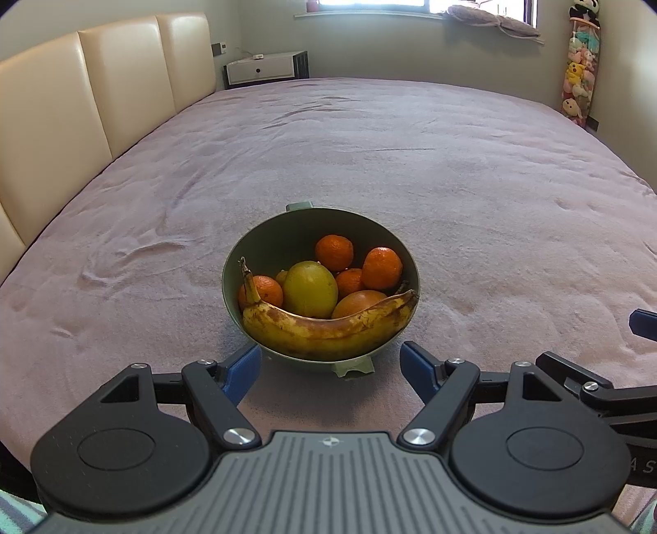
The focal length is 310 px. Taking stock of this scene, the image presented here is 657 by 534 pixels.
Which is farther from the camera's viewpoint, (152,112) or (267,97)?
(267,97)

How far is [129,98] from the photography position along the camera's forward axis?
2.717 ft

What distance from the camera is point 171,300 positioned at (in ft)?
1.251

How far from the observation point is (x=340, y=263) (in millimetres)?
357

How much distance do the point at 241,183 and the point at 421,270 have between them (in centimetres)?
40.9

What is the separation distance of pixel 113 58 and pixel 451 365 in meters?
1.268

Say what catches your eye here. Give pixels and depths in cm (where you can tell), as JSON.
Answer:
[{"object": "spotted banana", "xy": [328, 324], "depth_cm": 26.7}, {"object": "yellow-green lemon", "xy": [311, 290], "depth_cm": 31.6}, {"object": "green bowl", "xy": [312, 221], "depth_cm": 37.1}, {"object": "cream padded headboard", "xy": [83, 103]}]

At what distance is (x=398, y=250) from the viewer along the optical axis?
33.3 centimetres

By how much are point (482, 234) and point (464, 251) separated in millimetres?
58

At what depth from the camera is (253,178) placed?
1.990ft

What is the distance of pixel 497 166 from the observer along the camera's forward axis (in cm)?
60.9

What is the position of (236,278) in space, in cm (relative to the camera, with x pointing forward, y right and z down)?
(31.5, -9.9, 0.3)

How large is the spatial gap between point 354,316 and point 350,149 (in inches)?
20.85

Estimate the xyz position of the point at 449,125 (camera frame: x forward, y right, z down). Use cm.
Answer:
(80.3, 36.1, -45.2)

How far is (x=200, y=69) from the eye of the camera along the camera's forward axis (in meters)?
1.230

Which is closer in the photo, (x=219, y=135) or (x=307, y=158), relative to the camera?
(x=307, y=158)

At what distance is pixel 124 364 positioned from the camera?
31.0 centimetres

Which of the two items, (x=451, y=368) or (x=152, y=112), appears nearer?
(x=451, y=368)
